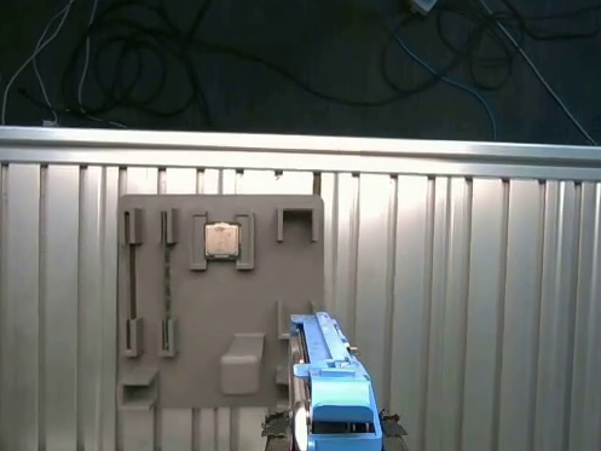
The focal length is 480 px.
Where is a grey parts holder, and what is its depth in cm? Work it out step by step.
Location: (218, 269)
Edges: (220, 196), (220, 406)
Apparent size = 406 - 196 = 210 px
Real size ~ 21.5 cm
Depth = focal length * real size / apparent size = 480 * 21.5 / 210 = 49.1 cm
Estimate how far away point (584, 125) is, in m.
1.332
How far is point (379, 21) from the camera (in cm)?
129.6
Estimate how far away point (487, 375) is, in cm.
50.5
